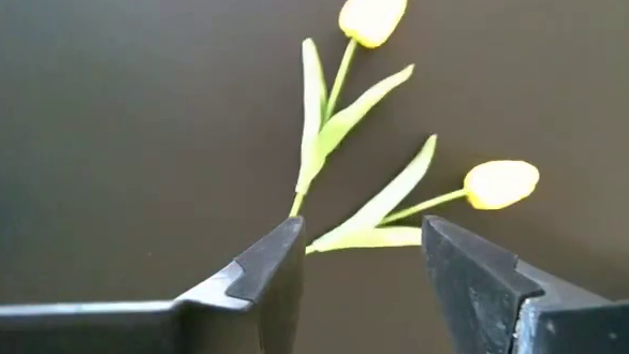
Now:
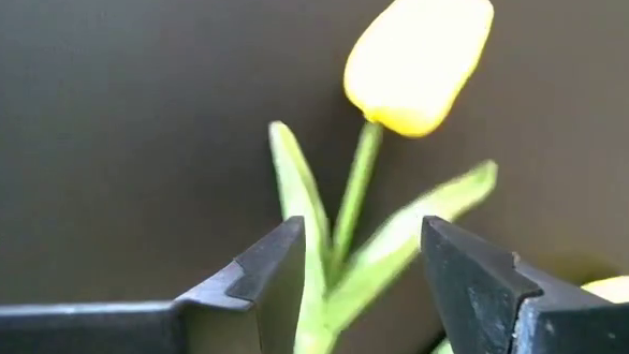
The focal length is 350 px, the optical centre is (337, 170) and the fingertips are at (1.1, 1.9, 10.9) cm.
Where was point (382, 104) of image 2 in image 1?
[355, 28]
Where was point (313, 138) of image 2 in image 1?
[323, 48]
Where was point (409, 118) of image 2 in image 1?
[369, 37]
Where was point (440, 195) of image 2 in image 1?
[384, 82]
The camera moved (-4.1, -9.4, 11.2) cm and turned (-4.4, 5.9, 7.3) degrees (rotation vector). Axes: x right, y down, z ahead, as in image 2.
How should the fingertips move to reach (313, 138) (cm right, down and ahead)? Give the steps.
Same point in image 1: (323, 48)
Lens distortion: small
With the camera's turn undone = (323, 48) rotated by (4.4, -5.9, -7.3) degrees = (268, 21)
Disparity in y = 21 - 138 = -117 px
Pixels from centre = 21 - 170 = -149 px
Depth = (focal length * move down - pixels from centre * move ahead) / disparity = (350 * (-9.4) - (-149) * 11.2) / (-117) = (-3290 - (-1668.8)) / (-117) = -1621.2 / (-117) = 13.9 cm
Right of the camera = (x - centre x) * depth / focal length = (313 - 337) * 13.9 / 350 = -1.0 cm
Down from the camera = (y - centre y) * depth / focal length = (138 - 170) * 13.9 / 350 = -1.3 cm
Offset = (right, down, depth) - fingertips = (-1.0, -1.3, 13.9) - (1.1, 1.9, 10.9) = (-2.1, -3.2, 3.0) cm
Is that point where the fingertips would close? no
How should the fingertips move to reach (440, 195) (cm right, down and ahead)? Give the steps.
Same point in image 1: (384, 82)
Lens distortion: small
With the camera's turn undone = (384, 82) rotated by (4.4, -5.9, -7.3) degrees = (335, 50)
Disparity in y = 50 - 195 = -145 px
Pixels from centre = 50 - 170 = -120 px
Depth = (focal length * move down - pixels from centre * move ahead) / disparity = (350 * (-9.4) - (-120) * 11.2) / (-145) = (-3290 - (-1344)) / (-145) = -1946 / (-145) = 13.4 cm
Right of the camera = (x - centre x) * depth / focal length = (440 - 337) * 13.4 / 350 = 3.9 cm
Down from the camera = (y - centre y) * depth / focal length = (195 - 170) * 13.4 / 350 = 1.0 cm
Offset = (right, down, depth) - fingertips = (3.9, 1.0, 13.4) - (1.1, 1.9, 10.9) = (2.8, -0.9, 2.5) cm
Is that point where the fingertips would close? no
